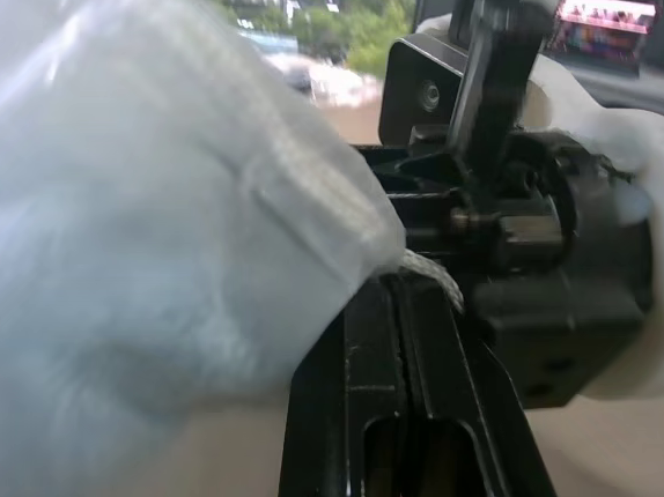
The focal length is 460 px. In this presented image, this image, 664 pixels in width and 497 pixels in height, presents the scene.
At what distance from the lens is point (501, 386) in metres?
0.061

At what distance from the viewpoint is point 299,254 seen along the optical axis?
69 mm

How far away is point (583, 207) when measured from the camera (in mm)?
86

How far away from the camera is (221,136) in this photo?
2.72 inches

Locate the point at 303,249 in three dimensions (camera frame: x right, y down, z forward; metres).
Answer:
(-0.004, 0.000, 0.069)

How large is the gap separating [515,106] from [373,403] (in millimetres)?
76

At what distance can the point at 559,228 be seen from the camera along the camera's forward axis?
8.8cm

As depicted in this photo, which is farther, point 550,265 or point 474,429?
point 550,265

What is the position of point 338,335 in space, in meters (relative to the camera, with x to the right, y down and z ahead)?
(0.001, 0.013, 0.066)

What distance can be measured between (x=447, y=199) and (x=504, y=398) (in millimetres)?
48

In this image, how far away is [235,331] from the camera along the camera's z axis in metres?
0.067

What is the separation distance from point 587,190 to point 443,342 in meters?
0.049

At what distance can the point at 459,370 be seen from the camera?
0.061 meters

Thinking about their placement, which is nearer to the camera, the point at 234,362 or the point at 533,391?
the point at 234,362

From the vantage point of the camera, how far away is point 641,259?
0.086 m

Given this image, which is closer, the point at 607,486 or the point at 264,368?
the point at 264,368

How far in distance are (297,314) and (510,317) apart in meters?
0.037
